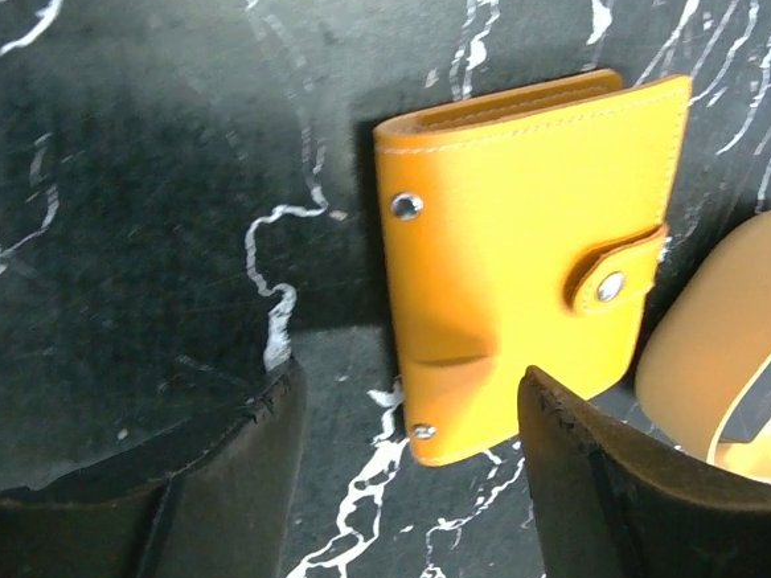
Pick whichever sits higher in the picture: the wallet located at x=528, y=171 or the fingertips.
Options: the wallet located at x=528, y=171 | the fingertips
the wallet located at x=528, y=171
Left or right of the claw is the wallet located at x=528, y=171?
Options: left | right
right
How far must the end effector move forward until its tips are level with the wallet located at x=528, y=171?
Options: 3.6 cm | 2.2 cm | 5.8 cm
2.2 cm
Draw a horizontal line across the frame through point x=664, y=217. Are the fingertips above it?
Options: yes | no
no
